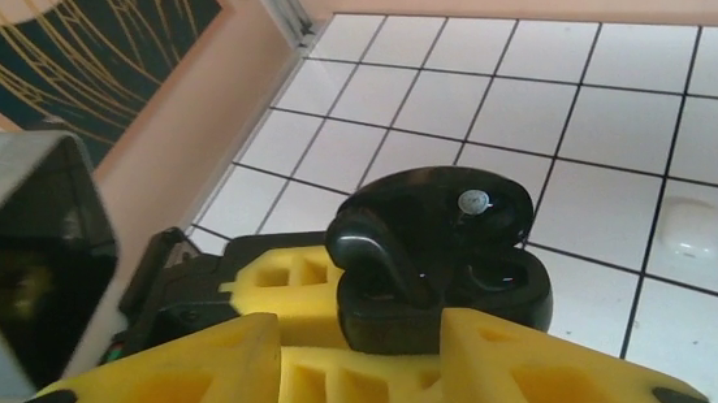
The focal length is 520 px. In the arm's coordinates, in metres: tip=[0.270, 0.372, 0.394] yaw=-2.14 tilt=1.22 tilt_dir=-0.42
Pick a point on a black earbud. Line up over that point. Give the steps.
Black earbud: at (359, 239)
Where the gripper would land: (403, 379)
Error right in the picture ≈ -0.004 m
Error up in the picture ≈ 0.028 m
Picture right, in the arm's axes = (cos(yaw), sin(yaw)) = (cos(-2.14), sin(-2.14)) = (-0.539, -0.842)
Picture up, in the arm's axes = (-sin(yaw), cos(yaw)) = (0.842, -0.539)
Move = error right × picture right + error up × picture up = -0.004 × (-0.539, -0.842) + 0.028 × (0.842, -0.539) = (0.026, -0.012) m
New position = tip + move = (0.270, 0.372) + (0.026, -0.012) = (0.296, 0.360) m
Distance to move = √(0.026² + (-0.012)²) = 0.029 m
Lined up to begin with (within 0.02 m)? 0.029 ≥ 0.02, so no
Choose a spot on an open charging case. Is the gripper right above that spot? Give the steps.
Open charging case: at (446, 254)
Where the gripper would land: (403, 379)
Error right in the picture ≈ 0.013 m
Error up in the picture ≈ 0.028 m
Picture right, in the arm's axes = (cos(yaw), sin(yaw)) = (cos(-2.14), sin(-2.14)) = (-0.539, -0.842)
Picture up, in the arm's axes = (-sin(yaw), cos(yaw)) = (0.842, -0.539)
Move = error right × picture right + error up × picture up = 0.013 × (-0.539, -0.842) + 0.028 × (0.842, -0.539) = (0.017, -0.026) m
New position = tip + move = (0.270, 0.372) + (0.017, -0.026) = (0.287, 0.346) m
Distance to move = √(0.017² + (-0.026)²) = 0.031 m
Lined up (within 0.02 m)? 0.031 ≥ 0.02, so no
